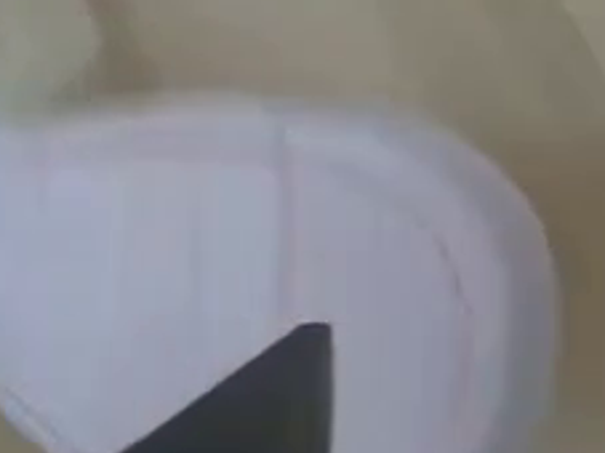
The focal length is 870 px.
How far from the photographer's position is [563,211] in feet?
0.647

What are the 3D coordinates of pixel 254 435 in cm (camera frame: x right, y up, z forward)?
(-0.4, -1.8, 7.4)

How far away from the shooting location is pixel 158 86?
28.5 cm

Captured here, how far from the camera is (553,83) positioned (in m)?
0.198

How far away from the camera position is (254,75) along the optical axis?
0.258 meters

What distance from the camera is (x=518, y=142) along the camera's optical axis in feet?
0.670

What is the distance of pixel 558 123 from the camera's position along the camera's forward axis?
0.647 ft

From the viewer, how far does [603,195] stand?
191 millimetres

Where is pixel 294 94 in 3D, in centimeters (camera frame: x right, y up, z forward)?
(-0.1, 3.8, 24.9)

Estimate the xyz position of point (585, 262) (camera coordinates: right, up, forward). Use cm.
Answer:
(6.6, -0.8, 19.4)

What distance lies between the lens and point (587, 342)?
0.639ft

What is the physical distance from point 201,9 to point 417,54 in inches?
3.21

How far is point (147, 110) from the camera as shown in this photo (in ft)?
0.931
